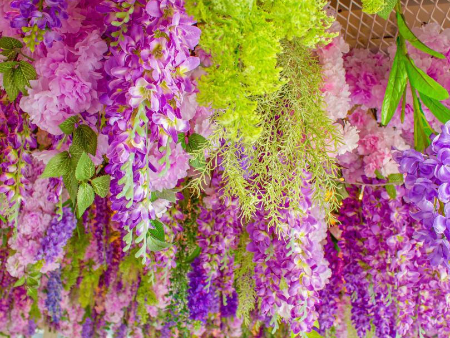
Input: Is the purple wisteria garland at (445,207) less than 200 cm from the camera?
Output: yes
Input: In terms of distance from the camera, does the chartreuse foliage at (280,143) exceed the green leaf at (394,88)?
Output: no
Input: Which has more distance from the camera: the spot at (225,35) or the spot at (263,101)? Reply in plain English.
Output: The spot at (263,101), it's more distant.
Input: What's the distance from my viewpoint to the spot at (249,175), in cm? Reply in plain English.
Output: 99.7 cm or so.
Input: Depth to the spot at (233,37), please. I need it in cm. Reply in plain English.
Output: It's 79.1 cm away.
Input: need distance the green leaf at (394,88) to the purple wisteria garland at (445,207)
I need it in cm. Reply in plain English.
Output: ~31.7 cm
